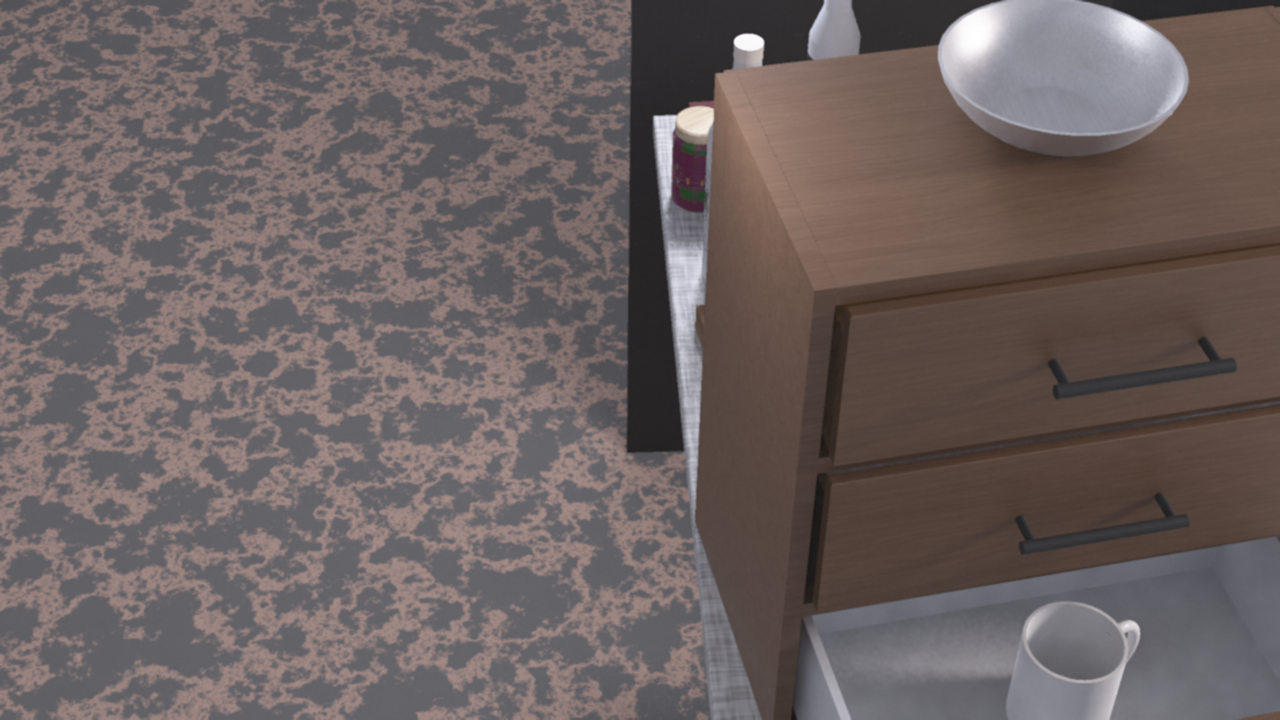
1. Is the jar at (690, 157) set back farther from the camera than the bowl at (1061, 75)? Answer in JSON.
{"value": true}
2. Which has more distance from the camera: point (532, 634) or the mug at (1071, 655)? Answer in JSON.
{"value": "point (532, 634)"}
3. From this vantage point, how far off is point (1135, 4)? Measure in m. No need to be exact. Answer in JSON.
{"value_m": 2.1}
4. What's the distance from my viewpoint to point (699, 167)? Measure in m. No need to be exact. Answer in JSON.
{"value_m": 2.2}
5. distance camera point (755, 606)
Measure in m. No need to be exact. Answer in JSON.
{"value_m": 1.6}
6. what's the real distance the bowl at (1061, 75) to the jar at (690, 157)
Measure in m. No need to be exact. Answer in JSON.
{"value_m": 0.7}
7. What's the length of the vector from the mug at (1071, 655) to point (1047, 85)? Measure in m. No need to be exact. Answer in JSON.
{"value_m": 0.5}
